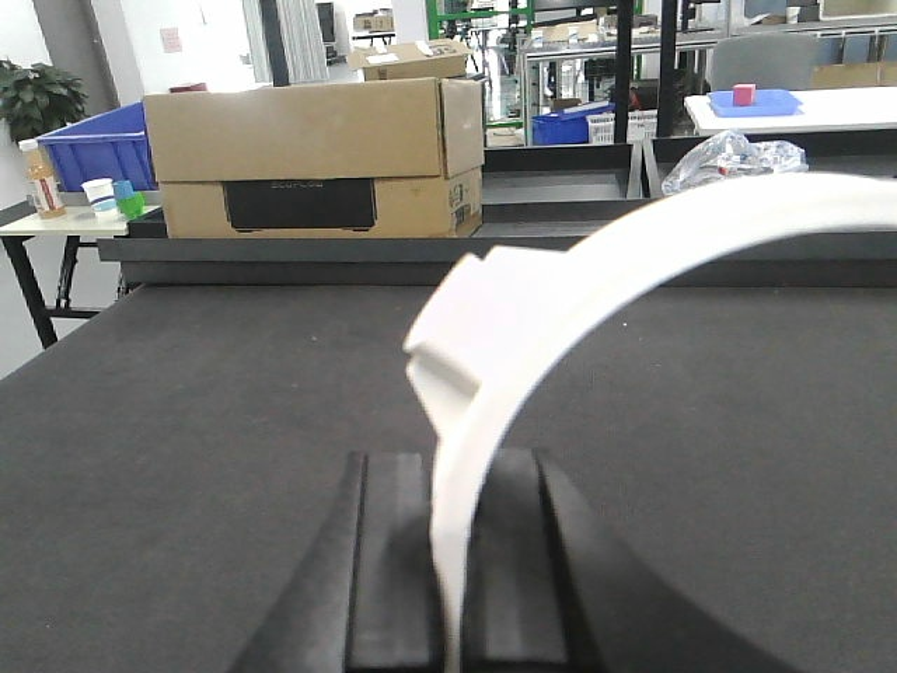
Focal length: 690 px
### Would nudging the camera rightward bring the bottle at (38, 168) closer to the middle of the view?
No.

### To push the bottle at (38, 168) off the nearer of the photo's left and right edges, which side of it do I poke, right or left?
Right.

